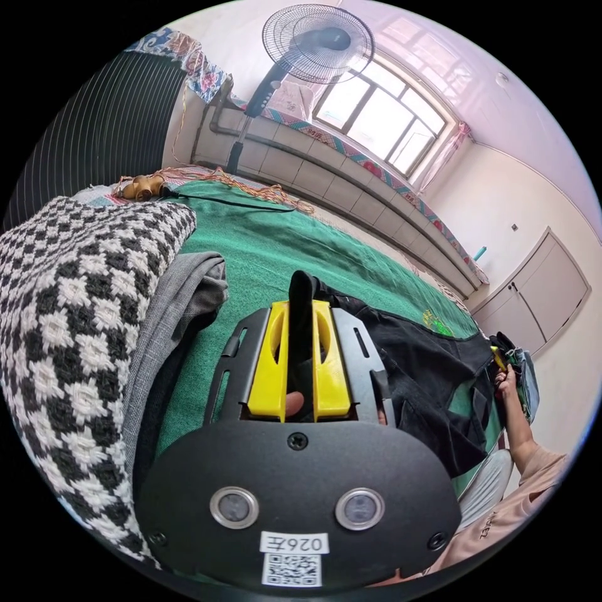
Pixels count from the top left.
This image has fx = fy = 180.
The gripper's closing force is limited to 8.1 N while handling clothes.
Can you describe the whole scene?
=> A gripper with yellow fingers is holding dark fabric above a bed with a green cover, and a person on the right is reaching toward the fabric too. Folded clothes or cloths, one with a black and white pattern, lie on the left. Behind the bed are a fan, a tiled ledge and a bright window.
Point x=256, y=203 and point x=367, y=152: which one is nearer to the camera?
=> Point x=256, y=203
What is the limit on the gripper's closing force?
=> 8.1 N
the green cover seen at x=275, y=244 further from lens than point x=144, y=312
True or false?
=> True
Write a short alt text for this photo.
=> Fisheye view of a gripper with yellow fingers holding a black garment over a bed in a bright room.
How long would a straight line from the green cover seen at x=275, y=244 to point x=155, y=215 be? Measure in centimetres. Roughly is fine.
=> 33 cm
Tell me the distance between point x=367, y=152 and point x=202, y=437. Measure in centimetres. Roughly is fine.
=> 391 cm
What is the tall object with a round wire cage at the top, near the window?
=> It is a standing electric fan.
